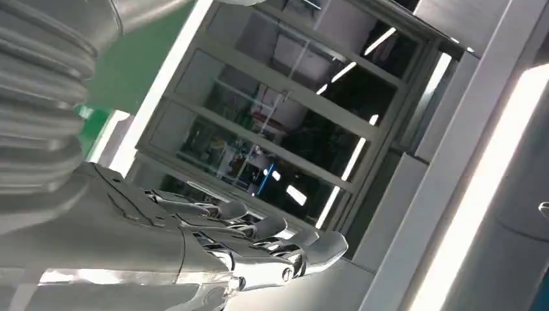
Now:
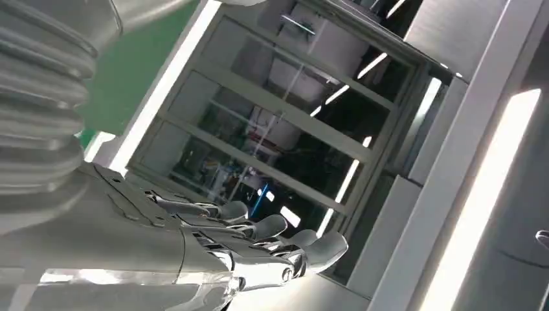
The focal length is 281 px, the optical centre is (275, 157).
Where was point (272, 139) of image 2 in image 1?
[277, 118]
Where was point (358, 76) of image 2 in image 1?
[366, 53]
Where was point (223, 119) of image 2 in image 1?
[229, 98]
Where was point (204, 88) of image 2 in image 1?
[209, 67]
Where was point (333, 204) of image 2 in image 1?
[339, 182]
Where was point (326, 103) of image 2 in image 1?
[332, 81]
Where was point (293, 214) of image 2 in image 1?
[299, 192]
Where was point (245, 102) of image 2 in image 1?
[251, 81]
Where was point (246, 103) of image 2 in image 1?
[252, 82]
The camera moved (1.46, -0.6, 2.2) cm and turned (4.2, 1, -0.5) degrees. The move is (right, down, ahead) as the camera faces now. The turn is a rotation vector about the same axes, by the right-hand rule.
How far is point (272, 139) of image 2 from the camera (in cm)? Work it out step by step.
Same point in image 1: (277, 118)
Lens distortion: small
Corrected for the turn = (277, 118) rotated by (-4.2, -1, 0.5) degrees = (272, 139)
Shift in x = 272 - 272 = 0 px, too small to triangulate
Estimated depth: about 311.9 cm
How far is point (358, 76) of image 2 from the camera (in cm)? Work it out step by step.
Same point in image 1: (366, 53)
Lens distortion: small
Corrected for the turn = (366, 53) rotated by (-4.2, -1, 0.5) degrees = (359, 77)
Shift in x = 359 - 358 = 1 px, too small to triangulate
Estimated depth: about 326.2 cm
